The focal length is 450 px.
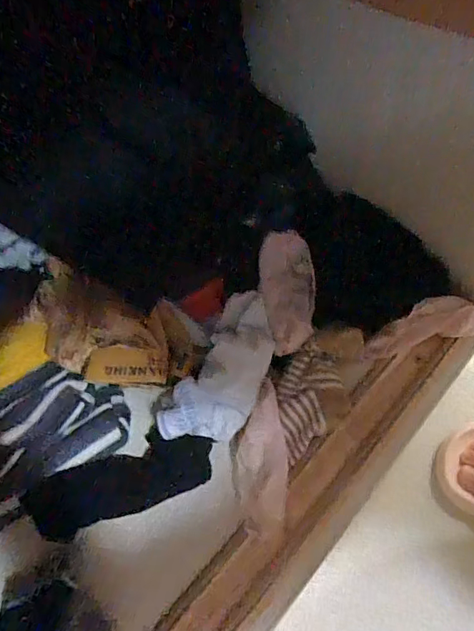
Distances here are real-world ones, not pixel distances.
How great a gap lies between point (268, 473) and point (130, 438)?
0.460 ft

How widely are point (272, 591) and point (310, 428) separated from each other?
0.134m

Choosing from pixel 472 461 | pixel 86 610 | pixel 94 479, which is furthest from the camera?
pixel 472 461

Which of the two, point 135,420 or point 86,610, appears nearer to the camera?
point 86,610

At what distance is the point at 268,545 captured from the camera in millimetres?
398

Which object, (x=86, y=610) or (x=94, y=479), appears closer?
(x=86, y=610)

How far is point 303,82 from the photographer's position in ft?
1.315

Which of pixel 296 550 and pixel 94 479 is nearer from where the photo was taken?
pixel 296 550

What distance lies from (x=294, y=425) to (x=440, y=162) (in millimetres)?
304

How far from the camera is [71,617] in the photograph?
0.385 metres

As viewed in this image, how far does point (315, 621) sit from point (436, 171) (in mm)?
482

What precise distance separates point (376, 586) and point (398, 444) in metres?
0.171

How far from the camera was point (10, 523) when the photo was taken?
1.396ft

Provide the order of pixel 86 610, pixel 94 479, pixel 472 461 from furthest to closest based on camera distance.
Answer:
pixel 472 461 > pixel 94 479 > pixel 86 610

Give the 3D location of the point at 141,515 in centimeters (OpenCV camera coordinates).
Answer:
(-8.1, 17.7, 42.7)

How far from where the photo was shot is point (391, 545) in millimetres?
498

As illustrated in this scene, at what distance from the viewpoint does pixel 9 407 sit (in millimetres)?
445

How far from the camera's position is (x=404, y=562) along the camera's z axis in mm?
489

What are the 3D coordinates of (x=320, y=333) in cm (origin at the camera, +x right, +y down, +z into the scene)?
(8.7, 1.7, 45.1)

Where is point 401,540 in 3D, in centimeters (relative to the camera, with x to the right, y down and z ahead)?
(18.7, 24.9, 49.9)

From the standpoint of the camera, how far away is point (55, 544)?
0.413 m

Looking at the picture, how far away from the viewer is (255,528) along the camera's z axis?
15.84 inches

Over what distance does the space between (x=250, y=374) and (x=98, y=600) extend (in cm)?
21.7
